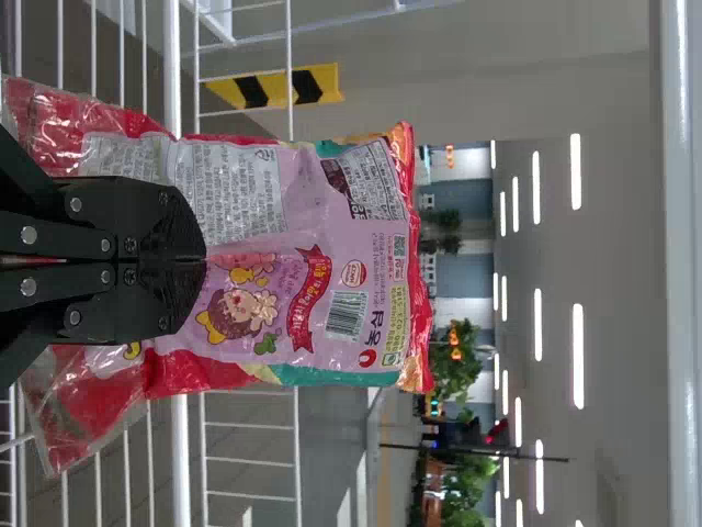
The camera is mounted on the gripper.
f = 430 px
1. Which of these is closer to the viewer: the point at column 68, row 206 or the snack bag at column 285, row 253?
It's the point at column 68, row 206.
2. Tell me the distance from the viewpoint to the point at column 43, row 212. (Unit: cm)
The depth is 12.1cm.
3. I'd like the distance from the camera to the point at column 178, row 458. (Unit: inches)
It's 13.3in away.
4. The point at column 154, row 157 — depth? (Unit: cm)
Roughly 20.6cm from the viewpoint.
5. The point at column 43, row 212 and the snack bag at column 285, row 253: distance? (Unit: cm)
I get 10.2cm.
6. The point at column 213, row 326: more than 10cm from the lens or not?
yes
